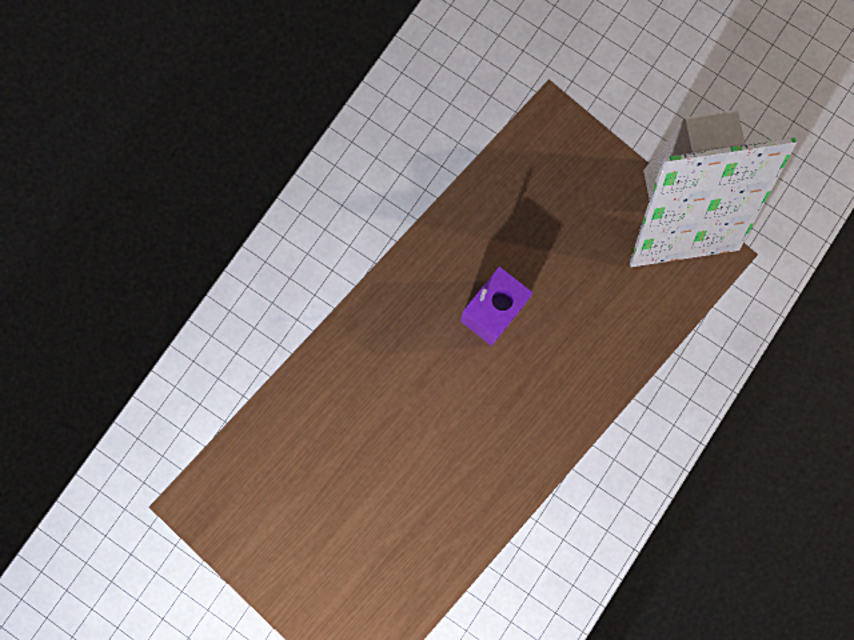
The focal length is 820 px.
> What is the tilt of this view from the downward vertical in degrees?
9
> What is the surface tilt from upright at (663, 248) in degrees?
19
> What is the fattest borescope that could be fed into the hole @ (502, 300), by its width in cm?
2.3
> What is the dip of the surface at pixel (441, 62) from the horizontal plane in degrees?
0
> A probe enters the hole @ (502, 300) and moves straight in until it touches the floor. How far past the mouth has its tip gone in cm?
3.1
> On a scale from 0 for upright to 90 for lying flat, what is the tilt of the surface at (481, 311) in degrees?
89
